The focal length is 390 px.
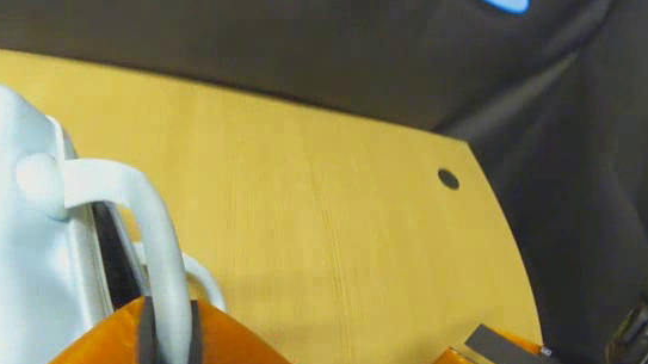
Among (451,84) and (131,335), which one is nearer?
(131,335)

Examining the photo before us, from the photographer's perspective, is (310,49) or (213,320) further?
(310,49)

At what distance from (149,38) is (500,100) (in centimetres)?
71.6

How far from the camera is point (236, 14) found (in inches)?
20.00

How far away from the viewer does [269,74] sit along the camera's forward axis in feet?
2.01

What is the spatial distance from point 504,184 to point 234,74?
664mm

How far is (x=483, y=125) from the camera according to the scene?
804mm

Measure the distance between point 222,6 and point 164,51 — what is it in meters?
0.13

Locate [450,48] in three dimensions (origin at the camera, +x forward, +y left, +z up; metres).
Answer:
(0.624, -0.244, 0.251)

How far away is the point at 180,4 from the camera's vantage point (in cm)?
47.3

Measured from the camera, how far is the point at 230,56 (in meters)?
0.57

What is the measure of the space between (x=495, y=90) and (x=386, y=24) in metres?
0.32

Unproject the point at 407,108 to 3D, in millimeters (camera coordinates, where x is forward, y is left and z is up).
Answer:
(732, -171, 156)

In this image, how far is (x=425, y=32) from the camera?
588 millimetres

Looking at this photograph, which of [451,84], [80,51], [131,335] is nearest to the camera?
[131,335]

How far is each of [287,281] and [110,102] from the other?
398mm

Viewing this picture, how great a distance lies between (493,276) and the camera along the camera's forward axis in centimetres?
60.6

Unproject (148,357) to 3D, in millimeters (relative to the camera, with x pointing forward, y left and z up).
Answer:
(93, 46, -60)

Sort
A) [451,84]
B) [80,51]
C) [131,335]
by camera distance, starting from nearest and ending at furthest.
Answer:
[131,335] < [80,51] < [451,84]

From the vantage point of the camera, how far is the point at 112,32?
48.5cm

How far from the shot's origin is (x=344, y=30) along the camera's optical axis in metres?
0.56

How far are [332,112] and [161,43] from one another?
339mm
